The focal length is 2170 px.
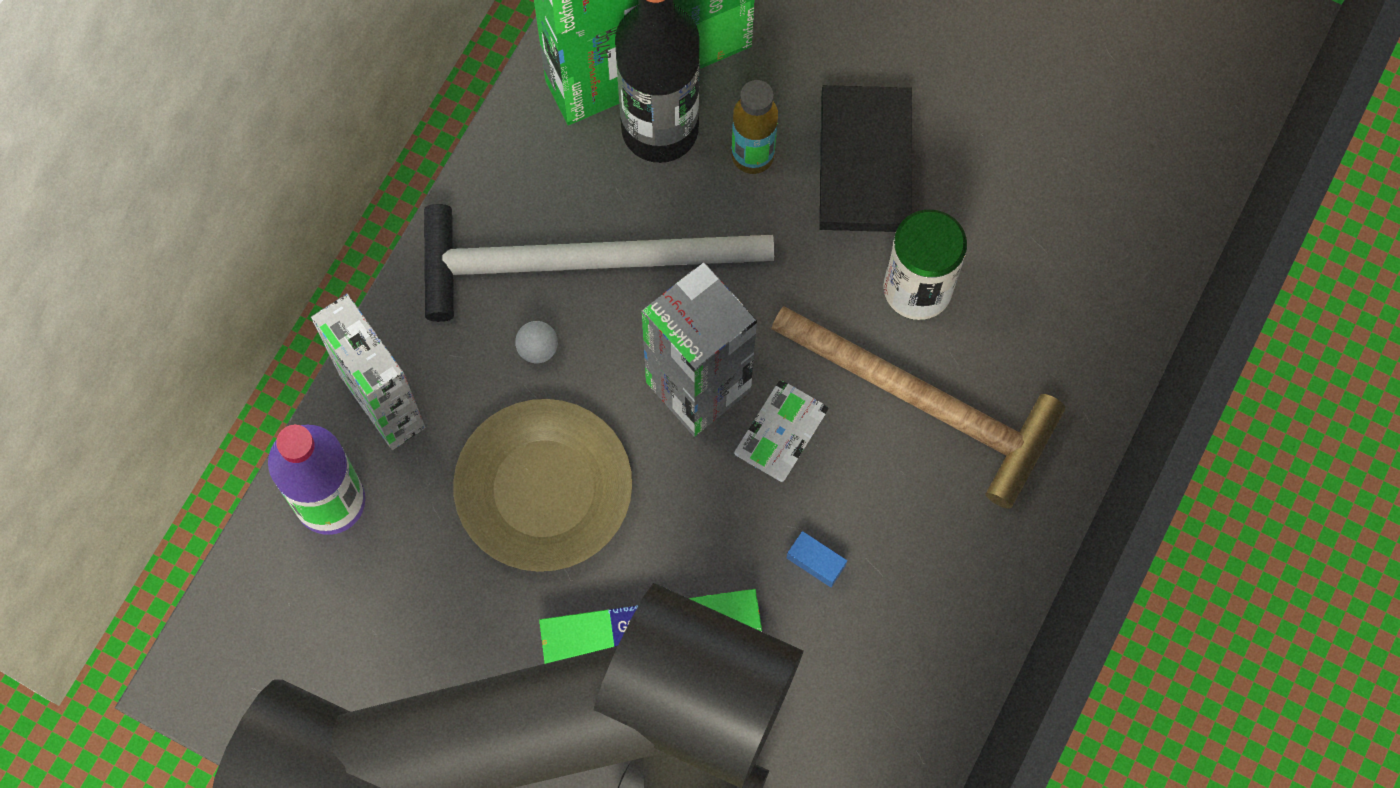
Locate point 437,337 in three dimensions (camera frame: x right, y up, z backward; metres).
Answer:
(-0.249, 0.054, -2.058)

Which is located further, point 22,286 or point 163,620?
point 163,620

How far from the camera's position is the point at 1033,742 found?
4.594 feet

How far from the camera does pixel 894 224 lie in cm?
207.4

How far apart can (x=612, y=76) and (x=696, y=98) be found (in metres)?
0.092

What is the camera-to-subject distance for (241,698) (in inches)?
76.87

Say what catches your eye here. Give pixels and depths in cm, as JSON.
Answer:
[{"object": "can", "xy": [924, 264], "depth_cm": 195.2}, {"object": "bottle", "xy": [316, 478], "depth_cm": 186.1}]

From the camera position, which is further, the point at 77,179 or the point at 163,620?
the point at 163,620

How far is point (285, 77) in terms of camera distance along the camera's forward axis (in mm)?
2515

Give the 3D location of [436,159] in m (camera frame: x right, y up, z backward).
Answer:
(-0.367, 0.326, -3.019)

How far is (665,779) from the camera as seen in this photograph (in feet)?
5.136

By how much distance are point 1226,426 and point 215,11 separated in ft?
4.725

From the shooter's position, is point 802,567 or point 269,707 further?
point 802,567

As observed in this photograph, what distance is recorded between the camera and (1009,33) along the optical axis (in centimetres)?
215.8

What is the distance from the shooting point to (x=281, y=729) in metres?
1.440

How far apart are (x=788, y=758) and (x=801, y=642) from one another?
0.106m

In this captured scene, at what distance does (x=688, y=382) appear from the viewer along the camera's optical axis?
1892 mm

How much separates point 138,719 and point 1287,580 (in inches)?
61.27
